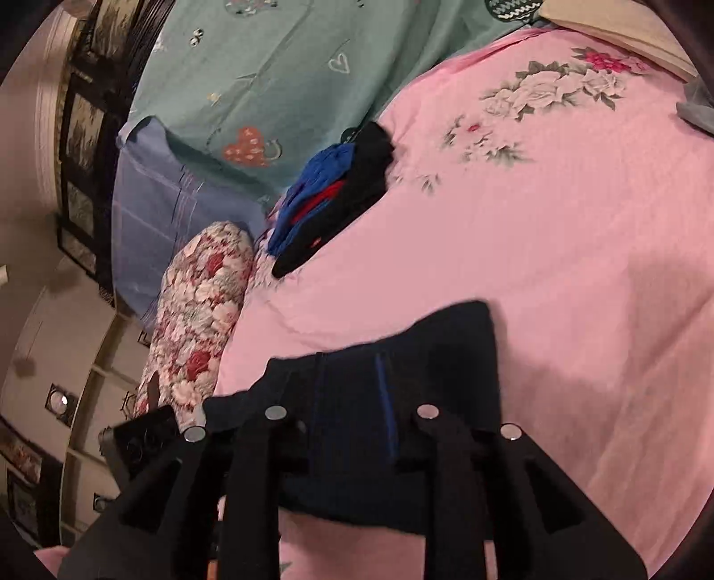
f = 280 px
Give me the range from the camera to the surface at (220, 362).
23.5 in
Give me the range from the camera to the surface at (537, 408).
4.5 in
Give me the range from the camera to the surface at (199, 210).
31.2 in
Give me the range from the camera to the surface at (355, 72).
17.4 in
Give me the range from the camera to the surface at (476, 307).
6.2 in
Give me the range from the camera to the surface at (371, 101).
19.2 in
